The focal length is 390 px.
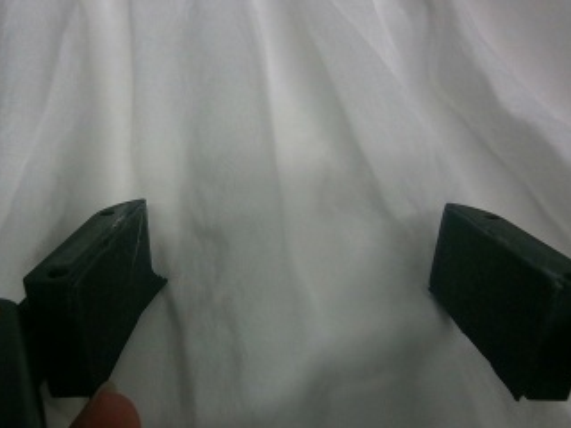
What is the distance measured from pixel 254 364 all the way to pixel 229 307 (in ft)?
0.065

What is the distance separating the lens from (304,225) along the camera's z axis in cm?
14.4

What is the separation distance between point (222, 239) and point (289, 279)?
28 millimetres

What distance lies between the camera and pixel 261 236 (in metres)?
0.136

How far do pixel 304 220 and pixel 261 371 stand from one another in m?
0.059

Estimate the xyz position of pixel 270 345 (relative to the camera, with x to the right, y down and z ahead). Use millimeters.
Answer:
(-5, 37, 110)

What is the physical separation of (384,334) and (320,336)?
19 millimetres

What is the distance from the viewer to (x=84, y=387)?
6.9cm

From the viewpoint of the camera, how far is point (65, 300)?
2.50 inches

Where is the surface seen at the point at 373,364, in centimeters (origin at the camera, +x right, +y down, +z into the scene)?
(2.5, 4.2, 11.1)

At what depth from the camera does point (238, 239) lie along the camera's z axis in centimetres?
13.5

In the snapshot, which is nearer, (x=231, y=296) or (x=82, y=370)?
(x=82, y=370)

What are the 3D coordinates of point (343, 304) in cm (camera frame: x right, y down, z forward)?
(1.8, 2.8, 12.2)

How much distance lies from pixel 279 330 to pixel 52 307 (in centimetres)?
6.5

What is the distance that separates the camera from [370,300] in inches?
4.87

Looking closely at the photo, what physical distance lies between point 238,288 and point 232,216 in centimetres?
2.9

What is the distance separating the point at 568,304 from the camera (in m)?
0.069

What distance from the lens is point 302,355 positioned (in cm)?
10.9

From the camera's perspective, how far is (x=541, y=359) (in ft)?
0.240
